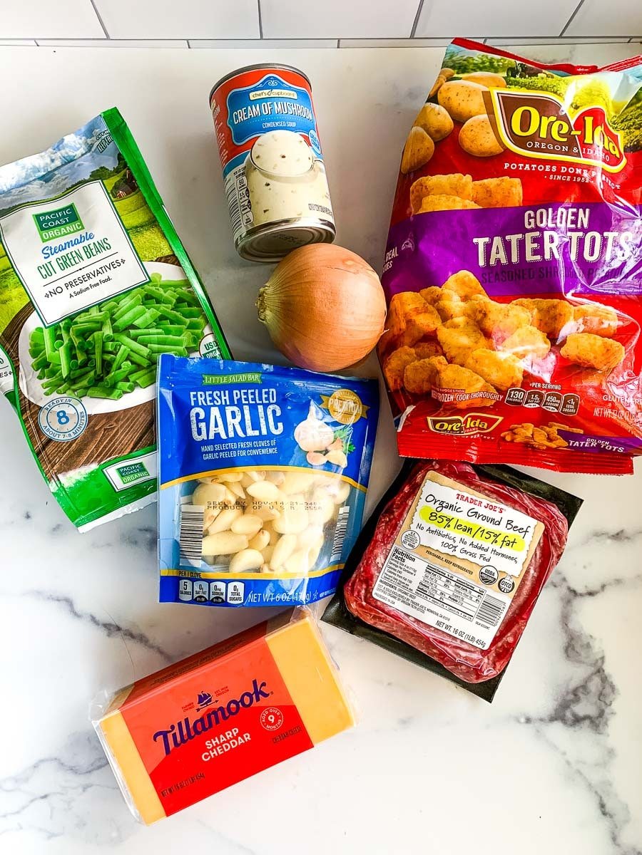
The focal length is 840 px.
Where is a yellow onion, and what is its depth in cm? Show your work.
Location: (322, 307)
Edges: (290, 252), (357, 362)
Apparent span = √((357 − 290)² + (362 − 252)²) = 129 px
Actual span ≈ 7.5 cm
Distance from the camera = focal length × actual span ÷ apparent span = 840 × 7.5 ÷ 129 = 48.8 cm
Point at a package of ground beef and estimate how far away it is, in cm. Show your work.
Location: (454, 568)
Edges: (380, 645), (536, 480)
Apparent span = √((536 − 380)² + (645 − 480)²) = 227 px
Actual span ≈ 14.1 cm
Distance from the camera = focal length × actual span ÷ apparent span = 840 × 14.1 ÷ 227 = 52.2 cm
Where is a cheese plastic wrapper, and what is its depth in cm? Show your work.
Location: (222, 717)
Edges: (114, 768), (332, 662)
Apparent span = √((332 − 114)² + (768 − 662)²) = 242 px
Actual span ≈ 14.4 cm
Distance from the camera = focal length × actual span ÷ apparent span = 840 × 14.4 ÷ 242 = 50.0 cm
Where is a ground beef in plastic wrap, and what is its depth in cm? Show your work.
Location: (426, 633)
Edges: (390, 633), (544, 500)
Apparent span = √((544 − 390)² + (633 − 500)²) = 203 px
Actual span ≈ 12.8 cm
Distance from the camera = focal length × actual span ÷ apparent span = 840 × 12.8 ÷ 203 = 53.0 cm
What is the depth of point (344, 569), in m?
0.545
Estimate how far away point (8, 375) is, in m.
0.511
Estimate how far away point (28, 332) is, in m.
0.507
